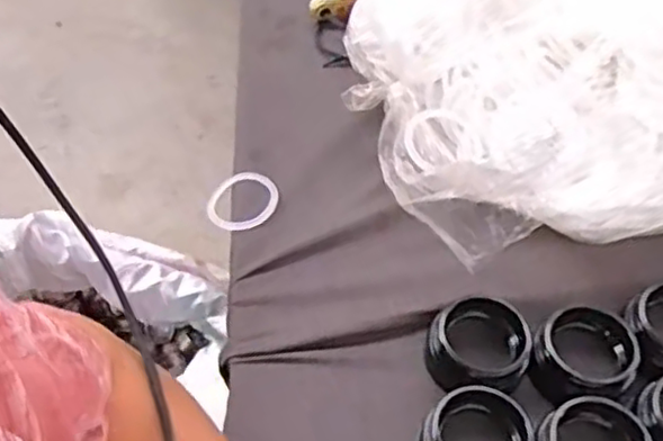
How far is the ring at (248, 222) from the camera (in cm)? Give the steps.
Endpoints: (206, 204), (279, 204)
True span ≈ 6.0 cm
Span in pixels = 279 - 206 = 73 px
Focal length ≈ 740 px
Distance = focal length · true span / span in pixels = 740 · 6.0 / 73 = 60.8 cm
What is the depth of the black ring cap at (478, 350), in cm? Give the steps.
Endpoints: (424, 345), (532, 345)
True span ≈ 7.2 cm
Span in pixels = 532 - 424 = 108 px
Distance = focal length · true span / span in pixels = 740 · 7.2 / 108 = 49.3 cm
